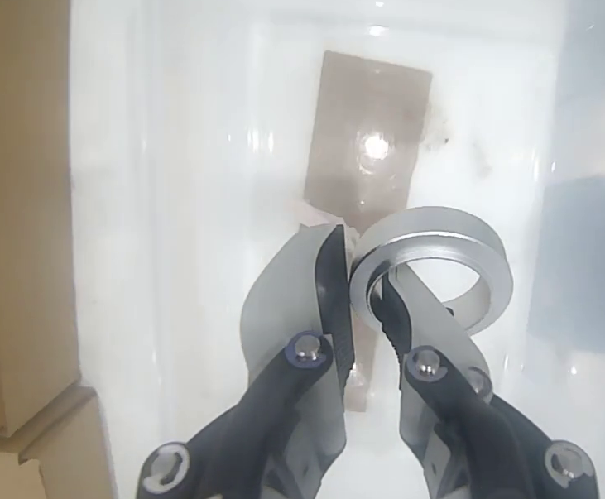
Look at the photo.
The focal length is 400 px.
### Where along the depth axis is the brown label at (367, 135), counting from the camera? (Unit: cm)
23.1 cm

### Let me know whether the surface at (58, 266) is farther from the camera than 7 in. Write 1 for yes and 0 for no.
1

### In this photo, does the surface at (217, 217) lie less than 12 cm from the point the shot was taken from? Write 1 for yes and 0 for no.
0

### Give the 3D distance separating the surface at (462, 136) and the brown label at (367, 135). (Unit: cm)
5.6 cm

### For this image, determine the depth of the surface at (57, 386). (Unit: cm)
25.5 cm

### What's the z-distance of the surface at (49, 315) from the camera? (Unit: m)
0.244 m

